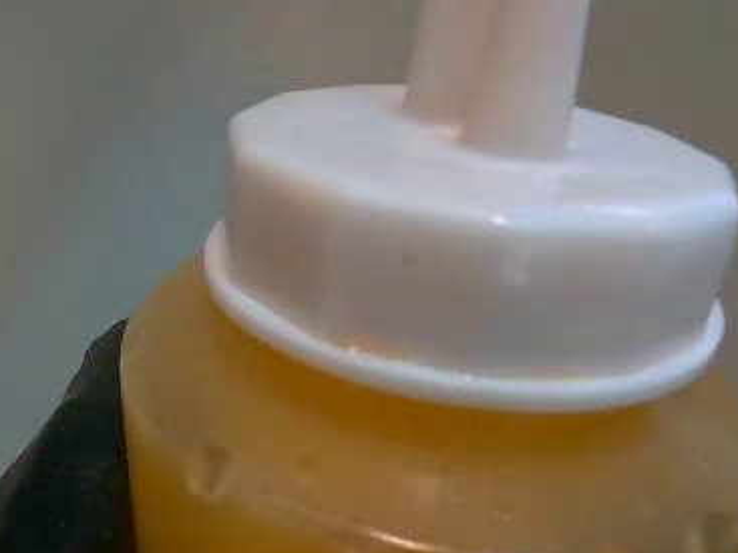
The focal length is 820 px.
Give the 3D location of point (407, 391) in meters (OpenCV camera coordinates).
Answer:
(0.002, 0.008, 0.054)

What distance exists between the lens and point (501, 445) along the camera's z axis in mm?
55

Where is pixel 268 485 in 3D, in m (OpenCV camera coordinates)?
(-0.007, 0.014, 0.052)

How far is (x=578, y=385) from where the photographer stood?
0.057 meters

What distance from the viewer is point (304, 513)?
5.1 centimetres

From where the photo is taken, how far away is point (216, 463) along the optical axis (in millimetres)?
54

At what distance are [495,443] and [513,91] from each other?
24mm

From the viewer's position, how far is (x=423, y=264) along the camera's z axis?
53 millimetres

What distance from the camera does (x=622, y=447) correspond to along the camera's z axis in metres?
0.058

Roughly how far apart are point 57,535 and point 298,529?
0.018 metres

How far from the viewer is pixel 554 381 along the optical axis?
5.6 centimetres

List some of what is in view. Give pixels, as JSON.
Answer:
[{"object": "white nozzle cap", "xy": [477, 264]}]

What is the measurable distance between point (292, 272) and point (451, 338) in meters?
0.012

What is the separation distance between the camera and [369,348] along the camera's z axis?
55 mm
